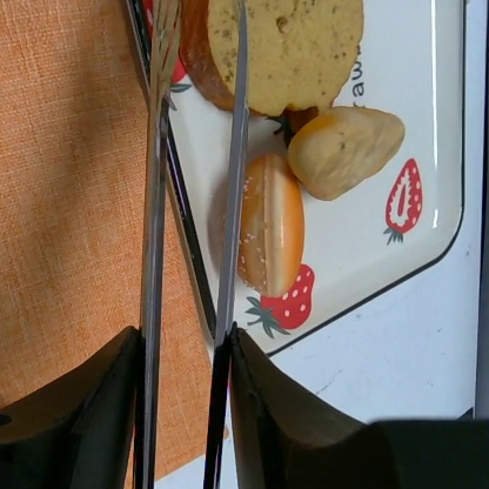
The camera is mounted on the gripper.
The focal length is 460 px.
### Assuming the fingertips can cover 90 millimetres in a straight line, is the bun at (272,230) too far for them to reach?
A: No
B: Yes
B

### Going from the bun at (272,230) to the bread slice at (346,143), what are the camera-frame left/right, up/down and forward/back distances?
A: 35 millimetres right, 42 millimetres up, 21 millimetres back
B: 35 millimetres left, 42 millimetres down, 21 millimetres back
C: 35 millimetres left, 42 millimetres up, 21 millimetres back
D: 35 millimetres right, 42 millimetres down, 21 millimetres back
A

